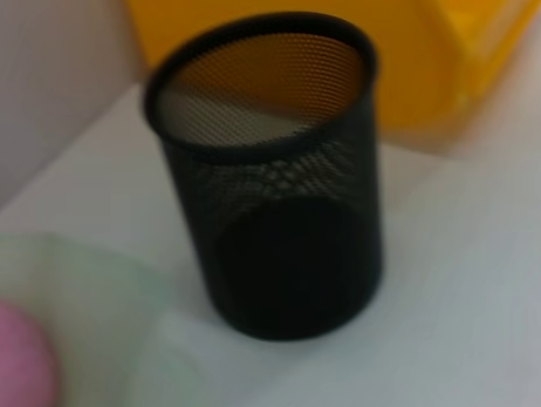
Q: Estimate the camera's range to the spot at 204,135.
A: Approximately 27.9 cm.
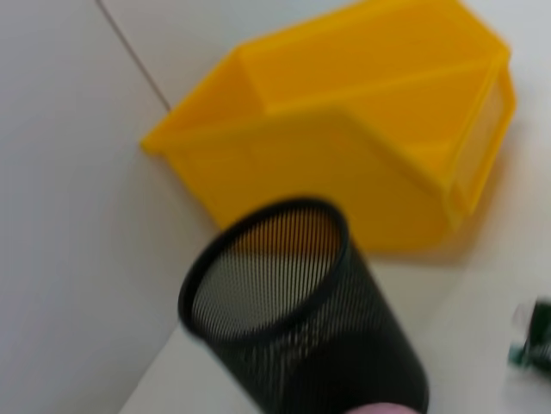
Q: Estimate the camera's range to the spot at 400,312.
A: Approximately 29.9 cm.
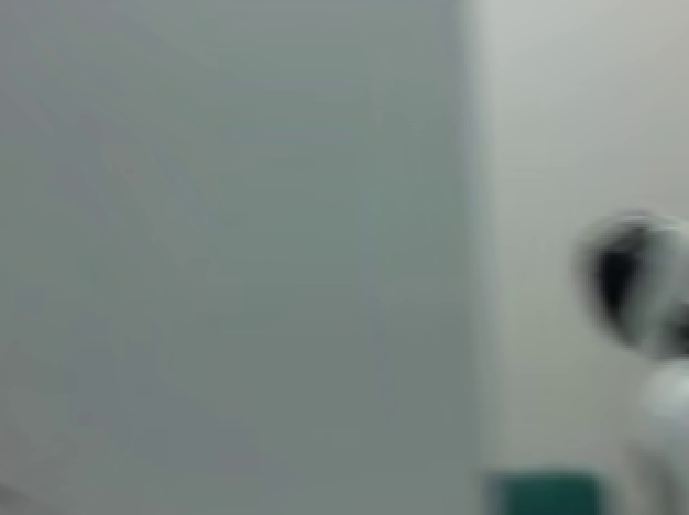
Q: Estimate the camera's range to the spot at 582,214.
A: Approximately 274.0 cm.
